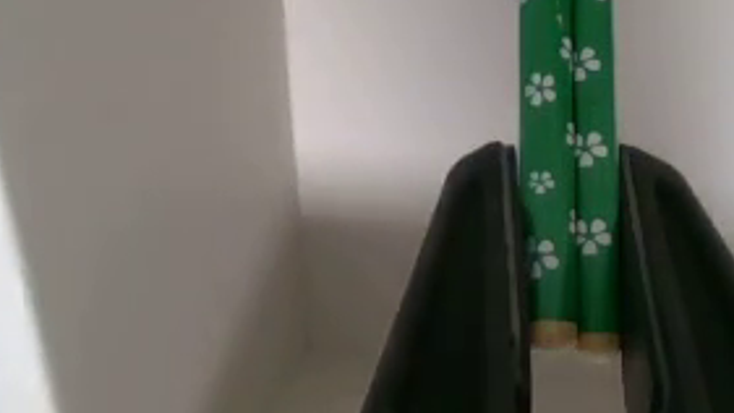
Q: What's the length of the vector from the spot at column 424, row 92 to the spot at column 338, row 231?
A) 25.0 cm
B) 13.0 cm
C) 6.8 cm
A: C
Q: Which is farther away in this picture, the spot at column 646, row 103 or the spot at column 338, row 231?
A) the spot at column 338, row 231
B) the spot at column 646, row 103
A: A
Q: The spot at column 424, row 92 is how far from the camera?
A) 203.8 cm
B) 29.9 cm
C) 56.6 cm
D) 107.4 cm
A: B
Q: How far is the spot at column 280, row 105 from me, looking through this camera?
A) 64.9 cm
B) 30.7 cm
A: B
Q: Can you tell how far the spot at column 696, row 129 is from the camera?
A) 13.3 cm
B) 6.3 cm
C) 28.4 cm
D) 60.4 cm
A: C
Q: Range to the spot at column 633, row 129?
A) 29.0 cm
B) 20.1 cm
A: A
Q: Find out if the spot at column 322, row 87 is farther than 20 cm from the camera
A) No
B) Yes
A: B
